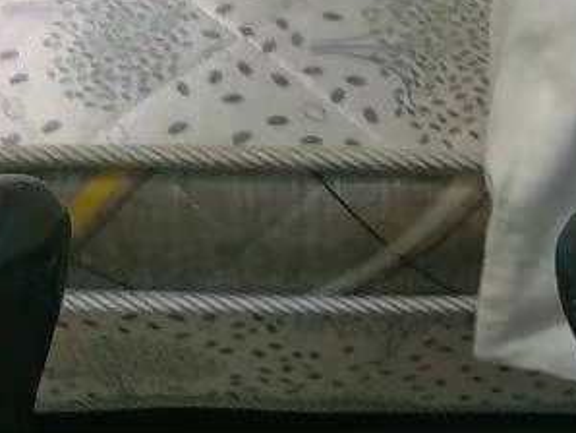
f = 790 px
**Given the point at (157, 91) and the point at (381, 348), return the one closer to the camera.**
the point at (157, 91)

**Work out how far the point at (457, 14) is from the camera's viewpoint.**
37.7 cm

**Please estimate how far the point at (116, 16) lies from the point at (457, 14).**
16.3 cm

